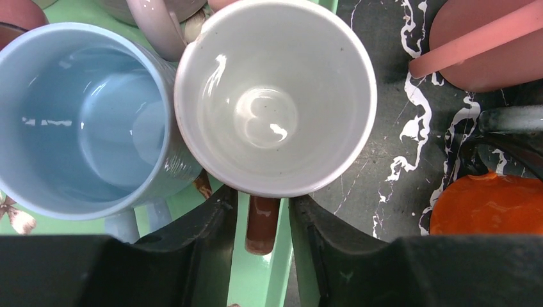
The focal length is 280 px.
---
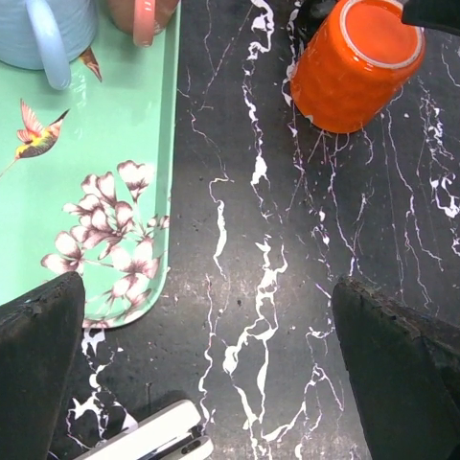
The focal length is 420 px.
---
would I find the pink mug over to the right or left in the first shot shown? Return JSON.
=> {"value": "right"}
